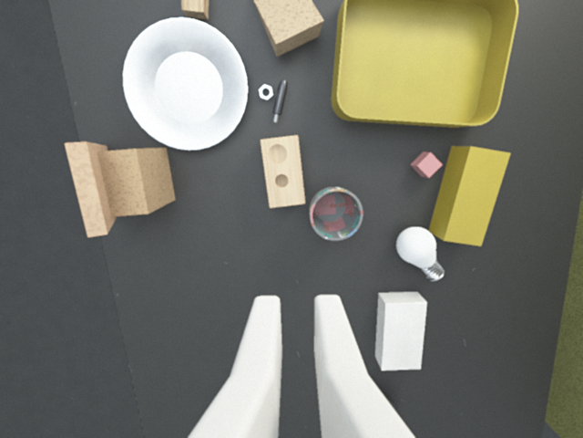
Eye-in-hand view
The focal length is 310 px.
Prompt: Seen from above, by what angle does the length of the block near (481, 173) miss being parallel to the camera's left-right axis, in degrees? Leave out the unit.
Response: 81

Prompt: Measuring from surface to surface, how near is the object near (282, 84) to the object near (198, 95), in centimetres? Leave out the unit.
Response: 4

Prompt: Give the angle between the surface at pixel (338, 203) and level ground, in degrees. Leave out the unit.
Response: 0

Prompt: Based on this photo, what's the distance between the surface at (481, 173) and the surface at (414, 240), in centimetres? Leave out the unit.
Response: 12

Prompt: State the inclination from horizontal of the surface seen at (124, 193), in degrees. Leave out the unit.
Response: 0

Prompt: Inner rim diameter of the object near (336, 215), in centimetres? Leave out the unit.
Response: 6

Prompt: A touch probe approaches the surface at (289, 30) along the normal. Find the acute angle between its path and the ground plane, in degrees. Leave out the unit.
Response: 58

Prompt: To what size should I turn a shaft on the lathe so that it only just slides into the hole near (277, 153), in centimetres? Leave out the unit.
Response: 2

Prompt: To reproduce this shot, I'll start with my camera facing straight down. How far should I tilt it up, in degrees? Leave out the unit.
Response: 14

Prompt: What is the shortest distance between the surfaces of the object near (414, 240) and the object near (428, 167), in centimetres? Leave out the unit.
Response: 7

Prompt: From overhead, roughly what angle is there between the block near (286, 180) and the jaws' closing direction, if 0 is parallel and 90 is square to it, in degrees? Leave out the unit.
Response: 85

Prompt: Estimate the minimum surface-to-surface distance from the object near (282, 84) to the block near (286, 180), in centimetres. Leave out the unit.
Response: 2

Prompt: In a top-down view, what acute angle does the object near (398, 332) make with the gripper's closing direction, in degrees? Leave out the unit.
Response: 90

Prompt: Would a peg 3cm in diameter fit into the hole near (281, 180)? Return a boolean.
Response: false

